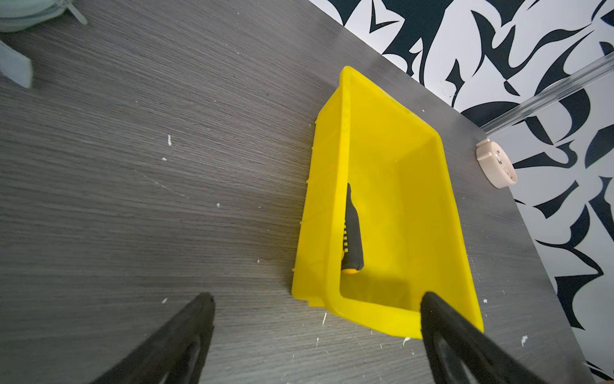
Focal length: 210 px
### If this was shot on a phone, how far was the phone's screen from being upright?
51 degrees

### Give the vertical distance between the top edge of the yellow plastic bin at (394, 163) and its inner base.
0.07 meters

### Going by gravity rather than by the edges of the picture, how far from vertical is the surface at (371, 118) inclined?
6 degrees

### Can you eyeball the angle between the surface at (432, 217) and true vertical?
5 degrees

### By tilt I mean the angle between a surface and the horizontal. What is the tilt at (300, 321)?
0 degrees

